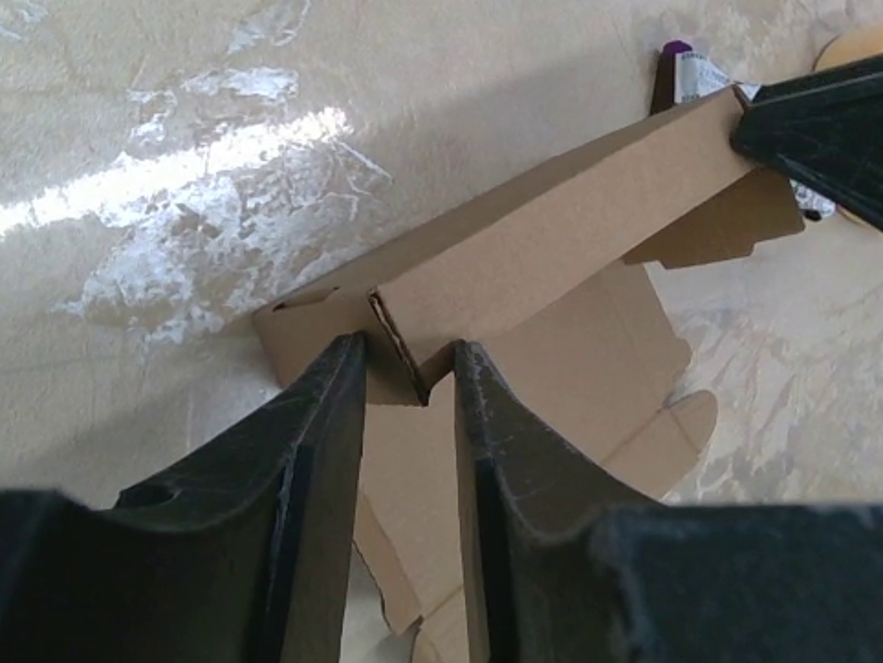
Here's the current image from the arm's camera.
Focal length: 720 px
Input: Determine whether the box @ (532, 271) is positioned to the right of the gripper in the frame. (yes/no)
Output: Yes.
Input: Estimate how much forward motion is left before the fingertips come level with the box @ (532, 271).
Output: 19 millimeters.
